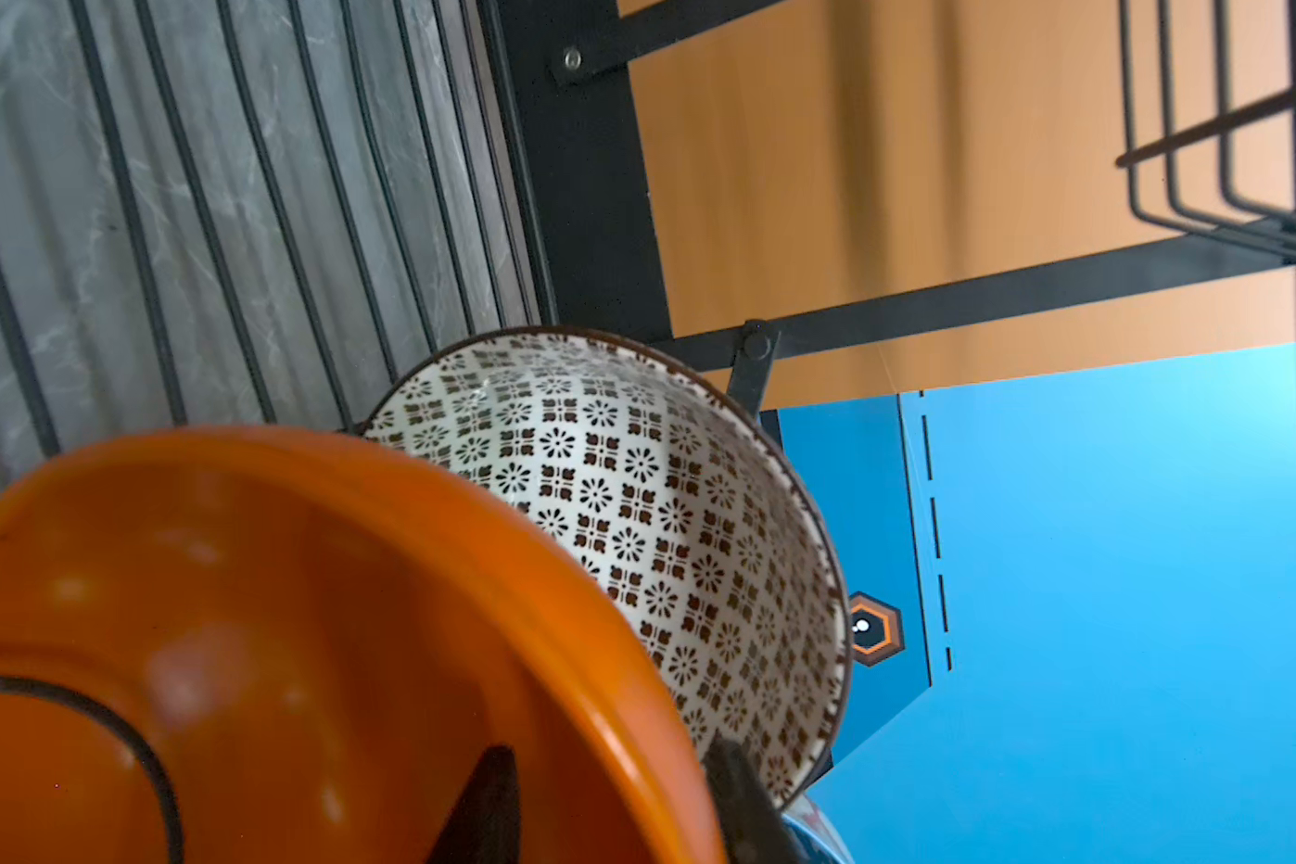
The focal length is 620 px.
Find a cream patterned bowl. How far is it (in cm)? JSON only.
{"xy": [625, 495], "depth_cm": 18.0}
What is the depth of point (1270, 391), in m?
0.280
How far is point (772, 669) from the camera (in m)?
0.146
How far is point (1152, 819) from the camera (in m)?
0.349
